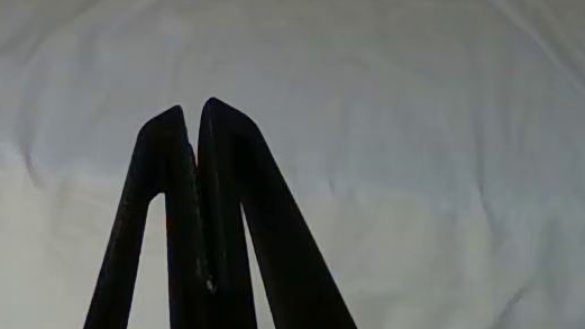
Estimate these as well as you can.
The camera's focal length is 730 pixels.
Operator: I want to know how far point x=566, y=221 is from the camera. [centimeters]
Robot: 39 centimeters
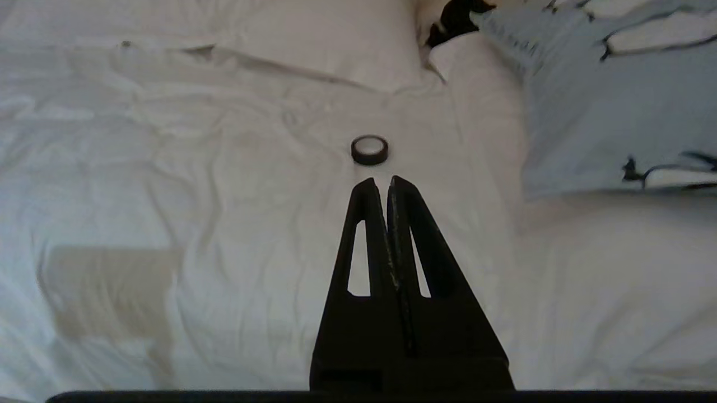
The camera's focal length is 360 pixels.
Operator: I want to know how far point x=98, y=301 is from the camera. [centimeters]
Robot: 36 centimeters
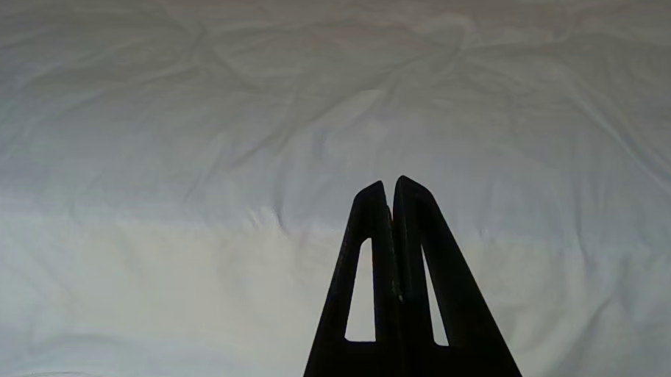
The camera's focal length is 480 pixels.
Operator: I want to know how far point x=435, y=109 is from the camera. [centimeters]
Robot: 43 centimeters
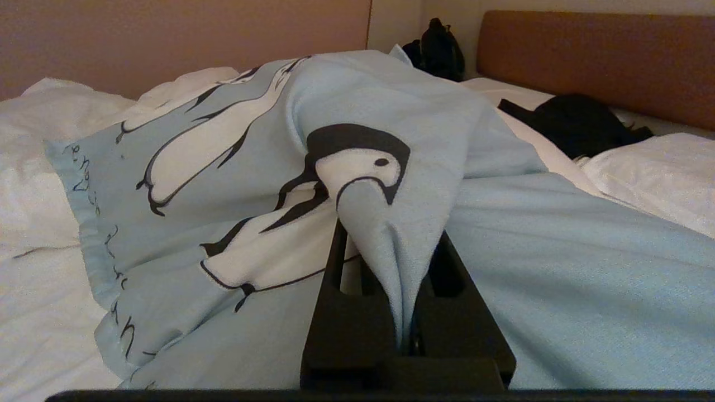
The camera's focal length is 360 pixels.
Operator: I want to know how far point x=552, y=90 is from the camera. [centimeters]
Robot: 149 centimeters
